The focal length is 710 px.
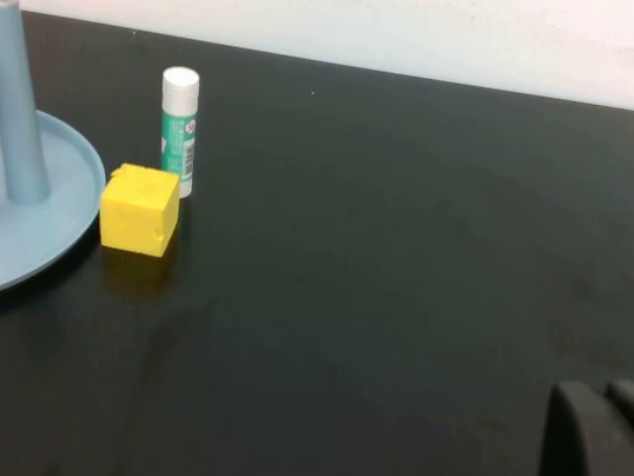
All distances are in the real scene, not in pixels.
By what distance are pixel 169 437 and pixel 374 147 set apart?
0.877ft

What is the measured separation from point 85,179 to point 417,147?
231mm

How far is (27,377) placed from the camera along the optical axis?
314 millimetres

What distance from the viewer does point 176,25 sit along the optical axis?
0.58 metres

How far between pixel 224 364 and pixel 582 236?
261 mm

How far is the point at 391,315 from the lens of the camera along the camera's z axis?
1.259 feet

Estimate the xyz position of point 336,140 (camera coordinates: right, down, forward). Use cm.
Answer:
(1.4, -6.9, 50.0)

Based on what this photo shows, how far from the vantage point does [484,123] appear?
21.82 inches

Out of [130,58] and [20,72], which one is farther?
[130,58]

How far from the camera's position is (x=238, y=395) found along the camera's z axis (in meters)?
0.33

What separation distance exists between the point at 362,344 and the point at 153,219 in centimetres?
12.5

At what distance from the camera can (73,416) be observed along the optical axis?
30.4cm

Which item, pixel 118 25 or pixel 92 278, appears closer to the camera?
pixel 92 278

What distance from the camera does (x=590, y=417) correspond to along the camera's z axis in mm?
98

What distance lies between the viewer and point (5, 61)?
0.33 metres

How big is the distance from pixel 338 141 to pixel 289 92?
66mm

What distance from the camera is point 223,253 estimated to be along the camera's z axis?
395mm

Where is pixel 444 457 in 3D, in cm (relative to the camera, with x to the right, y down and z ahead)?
(5.8, 10.0, 32.5)

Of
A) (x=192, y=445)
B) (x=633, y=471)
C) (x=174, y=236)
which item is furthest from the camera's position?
(x=174, y=236)

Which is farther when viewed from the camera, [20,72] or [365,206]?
[365,206]

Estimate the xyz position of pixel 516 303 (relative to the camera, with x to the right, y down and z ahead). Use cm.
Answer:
(11.4, 3.7, 40.9)

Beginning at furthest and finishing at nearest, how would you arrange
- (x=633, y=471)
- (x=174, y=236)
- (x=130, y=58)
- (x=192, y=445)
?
(x=130, y=58)
(x=174, y=236)
(x=192, y=445)
(x=633, y=471)

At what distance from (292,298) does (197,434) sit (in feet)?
0.32
